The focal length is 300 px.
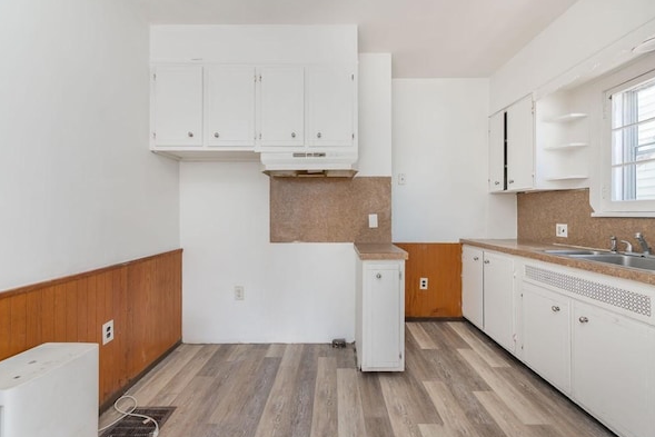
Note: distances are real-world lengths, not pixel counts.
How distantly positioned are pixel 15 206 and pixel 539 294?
9.75ft

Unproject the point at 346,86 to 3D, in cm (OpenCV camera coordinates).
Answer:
(15, -106, 244)

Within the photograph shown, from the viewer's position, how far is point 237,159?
278cm

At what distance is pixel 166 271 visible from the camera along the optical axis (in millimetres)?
2543

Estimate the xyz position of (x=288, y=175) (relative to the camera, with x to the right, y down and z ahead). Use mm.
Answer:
(-333, -371, 2614)

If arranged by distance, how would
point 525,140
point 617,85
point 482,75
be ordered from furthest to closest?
1. point 482,75
2. point 525,140
3. point 617,85

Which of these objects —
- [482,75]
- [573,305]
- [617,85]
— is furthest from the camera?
[482,75]

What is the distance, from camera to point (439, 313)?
10.8 feet

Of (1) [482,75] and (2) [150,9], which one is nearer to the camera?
(2) [150,9]

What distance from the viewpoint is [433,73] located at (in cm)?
322

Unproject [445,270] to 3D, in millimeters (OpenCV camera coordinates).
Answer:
(1313, 584, 3301)

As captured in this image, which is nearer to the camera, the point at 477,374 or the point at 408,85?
the point at 477,374

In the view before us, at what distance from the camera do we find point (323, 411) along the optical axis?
177 cm

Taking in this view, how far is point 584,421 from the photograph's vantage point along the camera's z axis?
64.3 inches

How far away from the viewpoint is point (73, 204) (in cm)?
167

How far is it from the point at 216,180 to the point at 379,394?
222 centimetres

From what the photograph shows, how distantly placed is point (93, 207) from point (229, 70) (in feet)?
4.62

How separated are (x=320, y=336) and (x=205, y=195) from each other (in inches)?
66.2

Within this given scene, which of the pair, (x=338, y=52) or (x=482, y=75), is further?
(x=482, y=75)

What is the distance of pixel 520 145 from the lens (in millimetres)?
2741

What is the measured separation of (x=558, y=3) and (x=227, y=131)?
8.51 ft

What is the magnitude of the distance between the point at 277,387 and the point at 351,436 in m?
0.67

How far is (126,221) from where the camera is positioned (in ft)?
6.87
